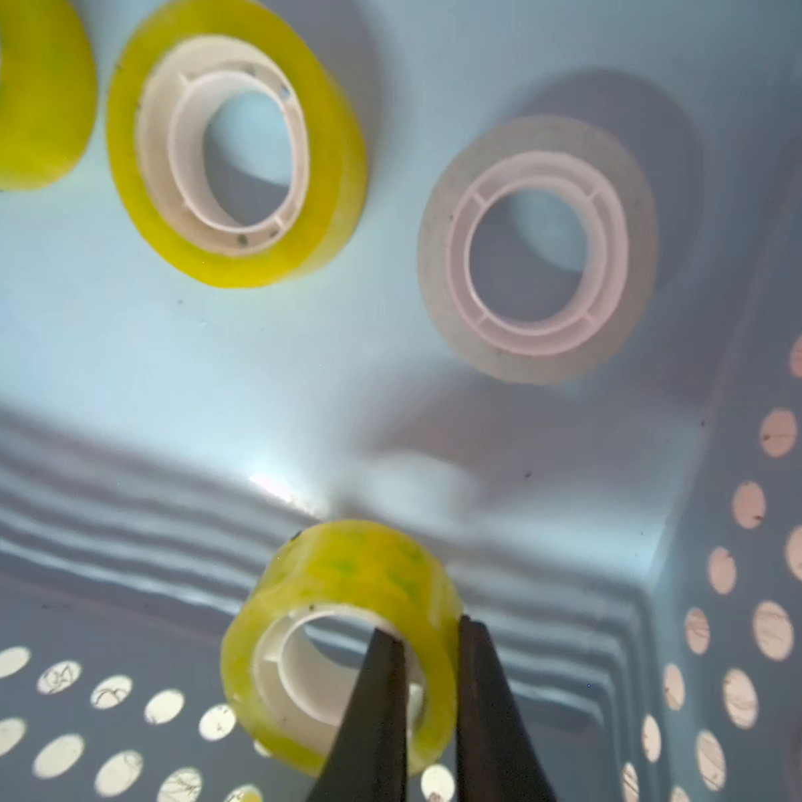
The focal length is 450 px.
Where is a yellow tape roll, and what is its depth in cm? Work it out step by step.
Location: (204, 51)
Opposite edges: (134, 220), (326, 71)
Size in pixels = √((326 - 134)² + (220 - 71)²) = 243 px
True size ≈ 4.8 cm
Depth = focal length × true size / size in pixels = 450 × 4.8 / 243 = 8.9 cm
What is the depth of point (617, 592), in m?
0.122
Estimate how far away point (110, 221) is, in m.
0.111
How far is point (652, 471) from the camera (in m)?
0.113
